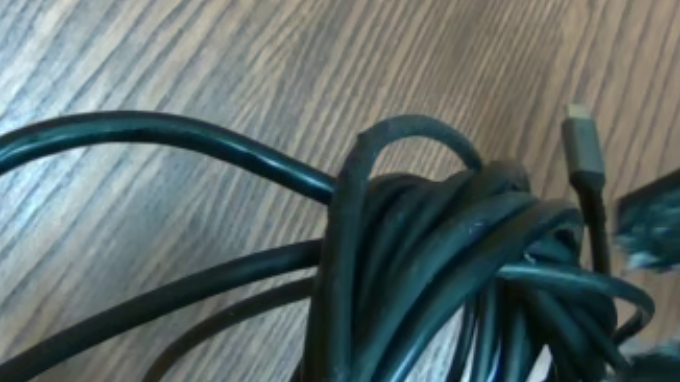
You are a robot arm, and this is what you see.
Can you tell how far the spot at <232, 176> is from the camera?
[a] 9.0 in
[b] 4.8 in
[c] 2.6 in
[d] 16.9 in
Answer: [a] 9.0 in
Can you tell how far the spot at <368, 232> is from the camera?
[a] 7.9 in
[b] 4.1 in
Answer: [b] 4.1 in
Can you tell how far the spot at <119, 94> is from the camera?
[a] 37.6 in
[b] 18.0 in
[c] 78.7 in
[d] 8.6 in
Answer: [d] 8.6 in
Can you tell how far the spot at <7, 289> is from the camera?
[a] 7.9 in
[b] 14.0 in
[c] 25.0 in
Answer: [a] 7.9 in
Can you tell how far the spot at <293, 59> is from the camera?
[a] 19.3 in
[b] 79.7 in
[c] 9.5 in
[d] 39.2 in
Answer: [c] 9.5 in
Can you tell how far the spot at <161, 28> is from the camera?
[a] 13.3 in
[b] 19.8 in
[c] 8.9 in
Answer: [c] 8.9 in
